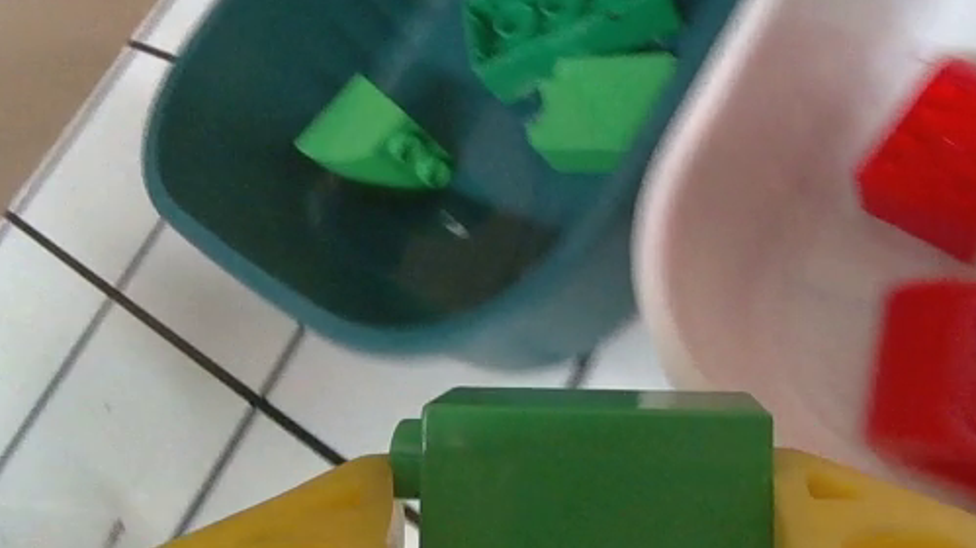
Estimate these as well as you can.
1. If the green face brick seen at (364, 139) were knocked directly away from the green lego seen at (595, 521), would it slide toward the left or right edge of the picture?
left
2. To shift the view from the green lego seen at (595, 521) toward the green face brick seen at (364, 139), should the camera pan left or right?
left
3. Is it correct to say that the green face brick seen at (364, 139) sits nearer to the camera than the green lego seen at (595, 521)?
no
